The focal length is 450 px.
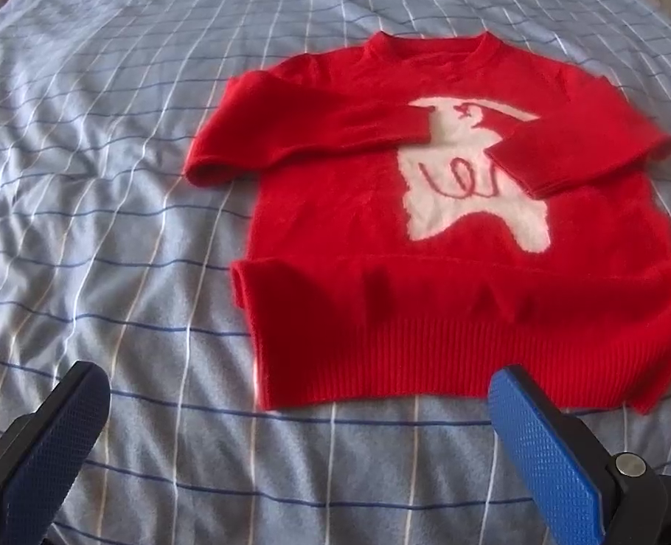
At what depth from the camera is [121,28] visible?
58.7 centimetres

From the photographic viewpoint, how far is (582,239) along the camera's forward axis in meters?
0.31

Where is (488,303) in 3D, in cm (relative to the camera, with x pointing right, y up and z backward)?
(9.4, -2.0, -26.7)

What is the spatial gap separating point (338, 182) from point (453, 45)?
0.909 ft

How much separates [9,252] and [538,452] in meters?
0.42

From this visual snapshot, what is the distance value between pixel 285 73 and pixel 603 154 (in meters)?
0.34

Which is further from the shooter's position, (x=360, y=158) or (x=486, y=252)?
(x=360, y=158)

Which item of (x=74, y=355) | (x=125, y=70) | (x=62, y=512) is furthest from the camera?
(x=125, y=70)

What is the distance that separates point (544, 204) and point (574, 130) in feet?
0.38

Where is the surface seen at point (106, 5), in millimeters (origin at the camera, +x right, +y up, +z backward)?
(-433, 509, -681)

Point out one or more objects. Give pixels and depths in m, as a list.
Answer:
- blue checked bedcover [82,189]: 0.376 m
- small red sweater [456,263]: 0.274 m

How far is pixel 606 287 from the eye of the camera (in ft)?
0.88

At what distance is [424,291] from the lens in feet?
0.90

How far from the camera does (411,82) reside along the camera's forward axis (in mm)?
450

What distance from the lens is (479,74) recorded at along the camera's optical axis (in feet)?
1.50

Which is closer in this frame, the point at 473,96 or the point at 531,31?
the point at 473,96

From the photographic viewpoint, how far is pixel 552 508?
0.08 m

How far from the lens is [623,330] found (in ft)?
0.85
